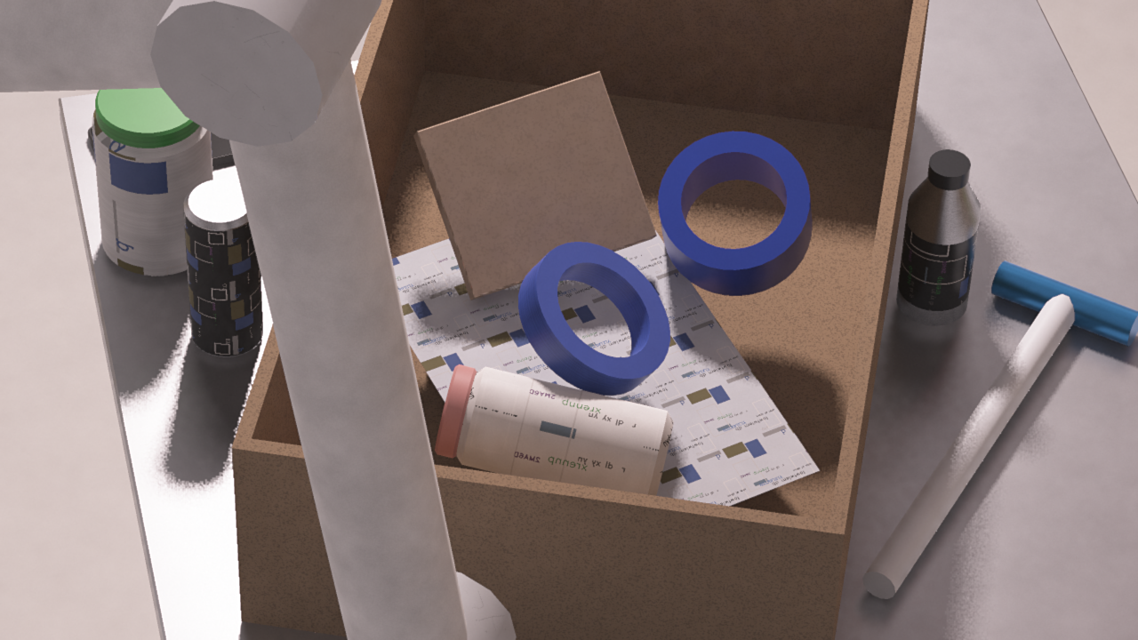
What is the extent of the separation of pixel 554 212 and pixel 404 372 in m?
0.54

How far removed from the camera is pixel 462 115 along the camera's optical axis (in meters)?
2.89

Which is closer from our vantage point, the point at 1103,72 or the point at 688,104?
the point at 688,104

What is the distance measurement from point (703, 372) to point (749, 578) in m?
0.26

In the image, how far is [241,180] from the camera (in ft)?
6.62

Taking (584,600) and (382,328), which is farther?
(584,600)

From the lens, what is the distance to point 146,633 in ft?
12.18

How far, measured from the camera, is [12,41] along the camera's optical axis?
201.4 centimetres

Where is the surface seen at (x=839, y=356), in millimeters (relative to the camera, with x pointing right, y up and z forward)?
(199, -27, 2703)

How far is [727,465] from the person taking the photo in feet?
8.40

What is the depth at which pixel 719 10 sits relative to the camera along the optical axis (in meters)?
2.83

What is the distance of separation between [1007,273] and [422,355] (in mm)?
453

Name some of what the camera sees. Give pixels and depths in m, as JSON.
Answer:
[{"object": "jar", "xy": [146, 177], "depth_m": 2.672}, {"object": "hammer", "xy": [997, 407], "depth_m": 2.638}]

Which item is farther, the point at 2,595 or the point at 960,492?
the point at 2,595

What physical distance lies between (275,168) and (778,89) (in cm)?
95.1

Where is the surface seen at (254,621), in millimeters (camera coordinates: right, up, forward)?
(-214, -205, 2505)

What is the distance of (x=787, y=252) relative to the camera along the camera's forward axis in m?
2.62

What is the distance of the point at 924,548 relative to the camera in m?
2.56
